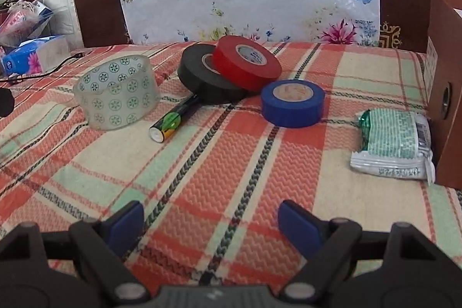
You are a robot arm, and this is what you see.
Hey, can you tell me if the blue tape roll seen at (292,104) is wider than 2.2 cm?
yes
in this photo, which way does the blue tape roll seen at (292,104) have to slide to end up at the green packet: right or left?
right
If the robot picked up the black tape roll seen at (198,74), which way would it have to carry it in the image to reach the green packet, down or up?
down
